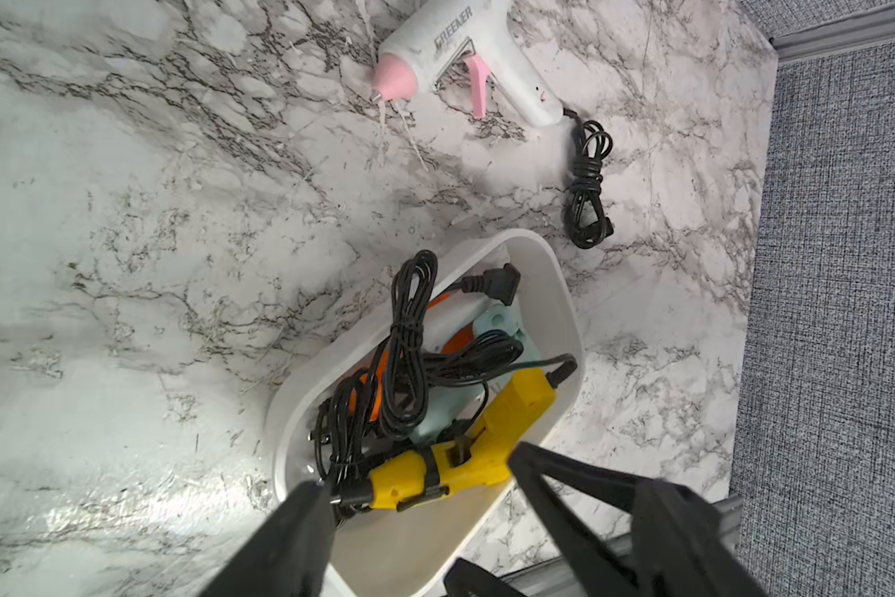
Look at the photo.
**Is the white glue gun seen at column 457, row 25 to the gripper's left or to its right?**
left

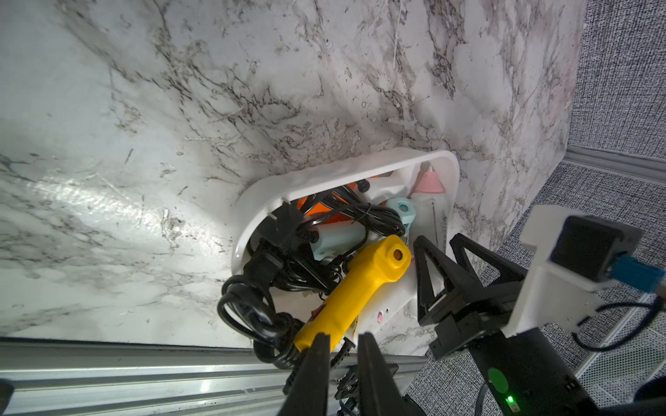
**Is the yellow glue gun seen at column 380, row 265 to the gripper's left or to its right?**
right

